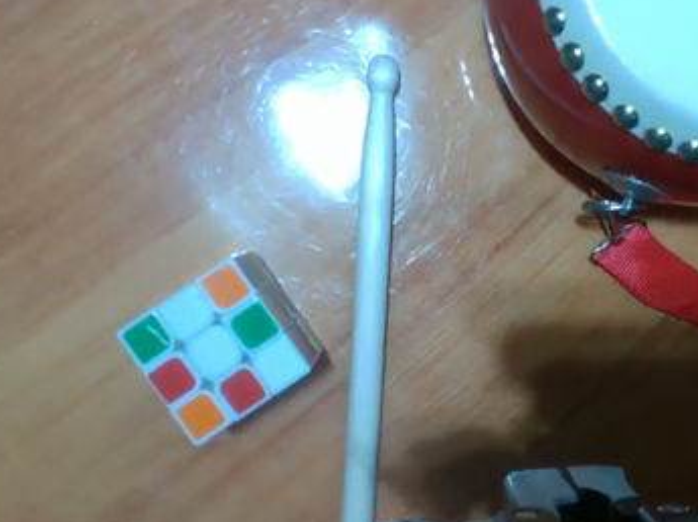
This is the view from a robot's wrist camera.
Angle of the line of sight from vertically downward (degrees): 4 deg
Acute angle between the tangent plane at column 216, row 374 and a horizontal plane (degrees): 2 deg
